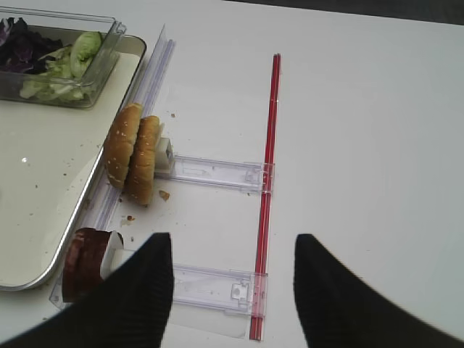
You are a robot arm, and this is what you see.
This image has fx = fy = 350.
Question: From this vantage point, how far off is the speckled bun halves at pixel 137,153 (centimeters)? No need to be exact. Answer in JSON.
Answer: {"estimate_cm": 33}

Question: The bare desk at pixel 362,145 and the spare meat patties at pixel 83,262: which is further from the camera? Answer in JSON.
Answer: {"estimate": "bare desk"}

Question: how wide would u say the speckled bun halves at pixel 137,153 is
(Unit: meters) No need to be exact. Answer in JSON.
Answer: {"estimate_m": 0.05}

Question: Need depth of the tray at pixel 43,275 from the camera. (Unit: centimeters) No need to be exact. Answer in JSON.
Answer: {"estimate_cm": 31}

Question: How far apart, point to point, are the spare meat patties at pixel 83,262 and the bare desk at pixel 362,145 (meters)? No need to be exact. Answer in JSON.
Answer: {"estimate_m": 0.34}

